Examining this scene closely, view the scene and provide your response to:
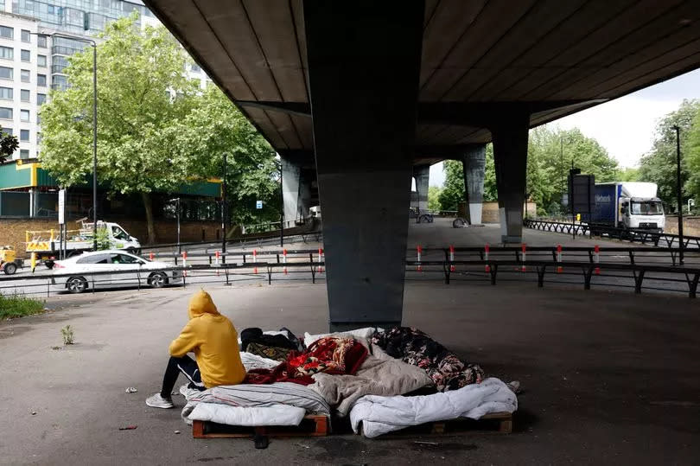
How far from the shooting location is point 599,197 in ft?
168

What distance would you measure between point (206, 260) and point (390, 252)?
88.8 feet

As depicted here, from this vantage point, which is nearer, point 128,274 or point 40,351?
point 40,351

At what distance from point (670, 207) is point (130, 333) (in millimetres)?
78239

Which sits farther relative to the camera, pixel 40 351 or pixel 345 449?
pixel 40 351

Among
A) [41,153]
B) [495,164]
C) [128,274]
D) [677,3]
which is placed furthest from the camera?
[41,153]

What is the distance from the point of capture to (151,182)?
1822 inches

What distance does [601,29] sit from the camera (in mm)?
19375

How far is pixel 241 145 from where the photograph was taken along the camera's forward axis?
165 feet

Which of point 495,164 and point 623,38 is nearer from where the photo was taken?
point 623,38

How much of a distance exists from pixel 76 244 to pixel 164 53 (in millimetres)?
17885

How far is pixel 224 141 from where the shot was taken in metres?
47.6

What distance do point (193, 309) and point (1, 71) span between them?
8444cm

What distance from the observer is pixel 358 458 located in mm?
5656

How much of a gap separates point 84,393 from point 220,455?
3.05 metres

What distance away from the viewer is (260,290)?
839 inches

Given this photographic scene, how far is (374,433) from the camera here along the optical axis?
6082 mm

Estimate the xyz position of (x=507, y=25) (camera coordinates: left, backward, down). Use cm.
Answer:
(-456, -1878, -599)

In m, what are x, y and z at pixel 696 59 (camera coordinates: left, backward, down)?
(-12.44, -23.30, -6.23)

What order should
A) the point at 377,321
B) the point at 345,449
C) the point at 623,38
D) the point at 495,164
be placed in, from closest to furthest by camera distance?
1. the point at 345,449
2. the point at 377,321
3. the point at 623,38
4. the point at 495,164

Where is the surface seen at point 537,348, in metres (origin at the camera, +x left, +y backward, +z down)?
(-3.03, -10.52, 1.87)

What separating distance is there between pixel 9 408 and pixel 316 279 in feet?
58.2

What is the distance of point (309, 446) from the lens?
5.99 meters
